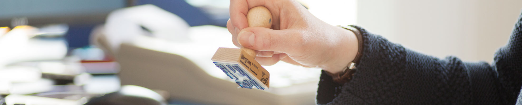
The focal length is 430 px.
What's the span of the wooden rubber stamp located at (246, 56) along its longest direction? Give it in centimeters. Leave out the unit. 8.3
Looking at the picture, what's the actual width of the wooden rubber stamp located at (246, 56)? Give it in centimeters. Leave out the unit. 5.5
Quick check: width of the wooden stamp handle located at (258, 21)? Give it in centimeters. Leave out the unit. 2.8
